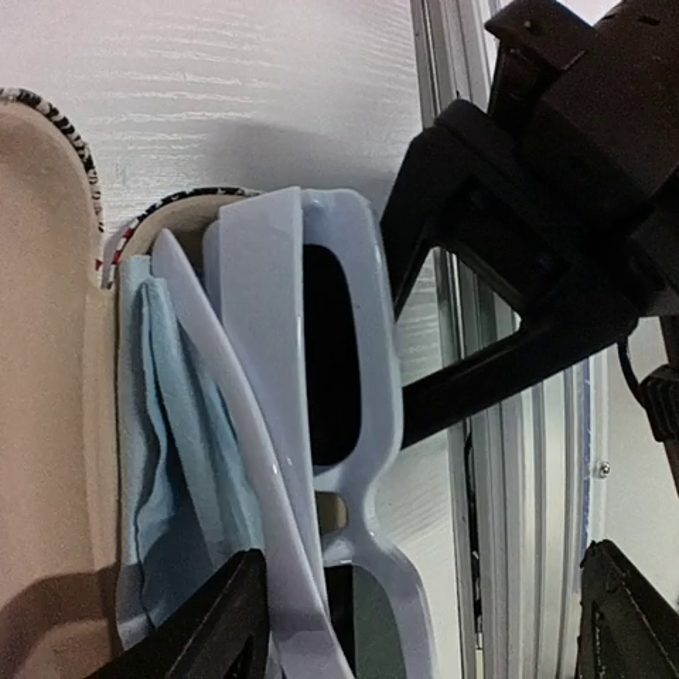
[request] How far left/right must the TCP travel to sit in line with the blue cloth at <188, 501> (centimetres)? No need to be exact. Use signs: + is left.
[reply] 5
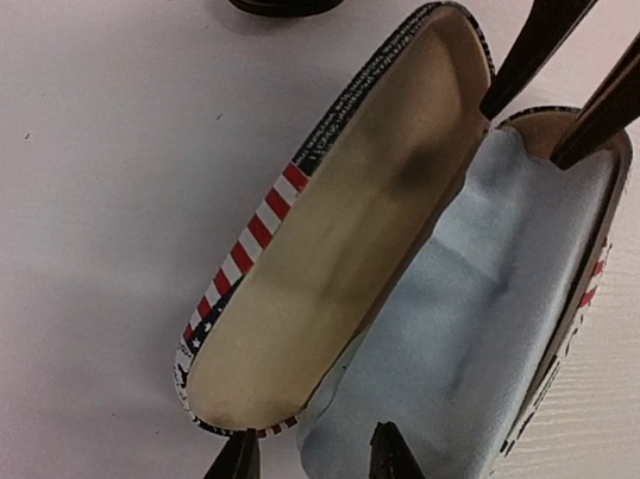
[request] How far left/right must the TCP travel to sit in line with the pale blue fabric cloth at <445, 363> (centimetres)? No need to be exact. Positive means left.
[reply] -4
